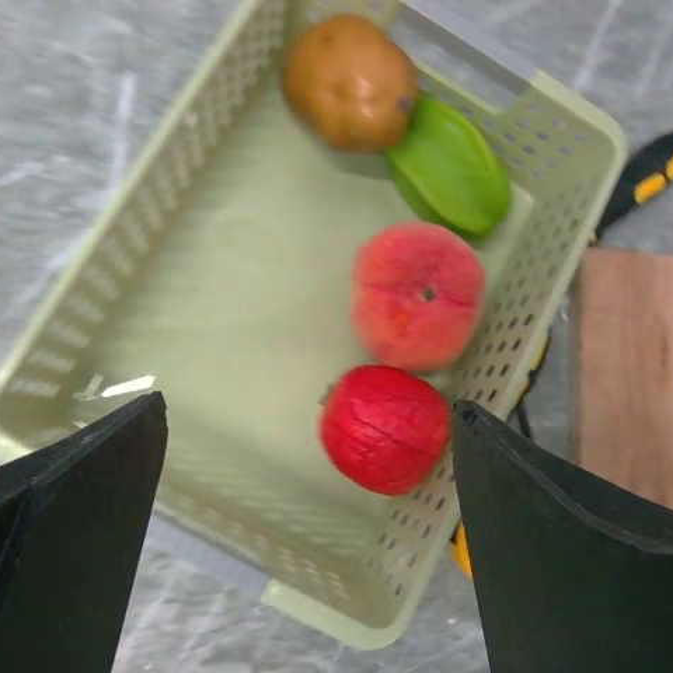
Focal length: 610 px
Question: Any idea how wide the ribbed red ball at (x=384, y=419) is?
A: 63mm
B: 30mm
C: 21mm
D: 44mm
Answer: A

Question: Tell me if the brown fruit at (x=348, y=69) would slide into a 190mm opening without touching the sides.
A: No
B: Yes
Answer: B

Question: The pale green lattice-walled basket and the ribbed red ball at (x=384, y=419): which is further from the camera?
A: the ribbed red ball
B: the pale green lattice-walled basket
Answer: B

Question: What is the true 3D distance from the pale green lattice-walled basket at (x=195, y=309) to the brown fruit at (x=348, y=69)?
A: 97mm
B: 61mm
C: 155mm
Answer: C

